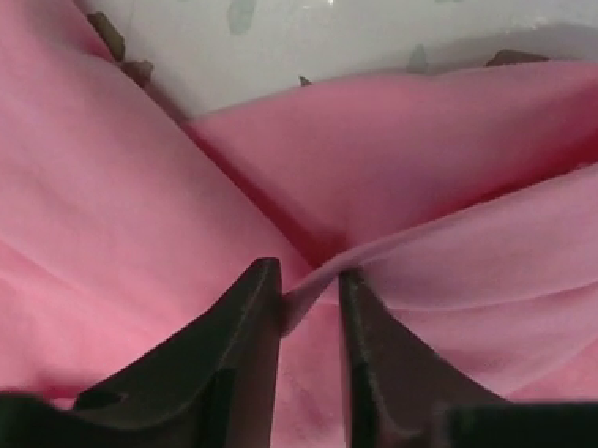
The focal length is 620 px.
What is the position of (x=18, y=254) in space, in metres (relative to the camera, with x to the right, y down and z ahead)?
(-0.085, 0.009, 0.194)

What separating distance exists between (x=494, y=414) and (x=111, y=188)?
5.43 inches

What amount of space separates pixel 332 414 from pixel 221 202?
0.06 meters

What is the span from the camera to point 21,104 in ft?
0.49

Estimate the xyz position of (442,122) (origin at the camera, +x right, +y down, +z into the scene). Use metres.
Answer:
(0.035, -0.024, 0.145)

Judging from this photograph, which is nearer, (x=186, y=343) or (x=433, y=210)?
(x=186, y=343)

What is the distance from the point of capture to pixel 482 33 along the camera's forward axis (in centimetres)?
14.6

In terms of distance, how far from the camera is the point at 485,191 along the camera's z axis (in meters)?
0.15

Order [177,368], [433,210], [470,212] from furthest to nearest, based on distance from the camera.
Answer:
1. [433,210]
2. [470,212]
3. [177,368]

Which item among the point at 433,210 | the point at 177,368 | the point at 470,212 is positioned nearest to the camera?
the point at 177,368

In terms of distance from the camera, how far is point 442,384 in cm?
7.8

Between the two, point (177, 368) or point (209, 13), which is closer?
point (177, 368)

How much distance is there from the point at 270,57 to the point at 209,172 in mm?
34

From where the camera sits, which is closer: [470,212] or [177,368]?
[177,368]

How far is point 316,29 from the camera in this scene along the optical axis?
154 mm

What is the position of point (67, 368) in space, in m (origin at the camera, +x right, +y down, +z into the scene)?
(-0.079, 0.049, 0.220)

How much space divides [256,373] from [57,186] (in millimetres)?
88

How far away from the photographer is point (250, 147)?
0.17 meters

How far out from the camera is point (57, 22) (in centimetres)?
14.8

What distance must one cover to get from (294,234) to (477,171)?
5.5cm

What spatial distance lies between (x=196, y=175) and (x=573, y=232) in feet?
0.30

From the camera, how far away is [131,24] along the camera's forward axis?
0.16 metres

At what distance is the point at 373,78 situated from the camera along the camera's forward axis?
0.499 feet
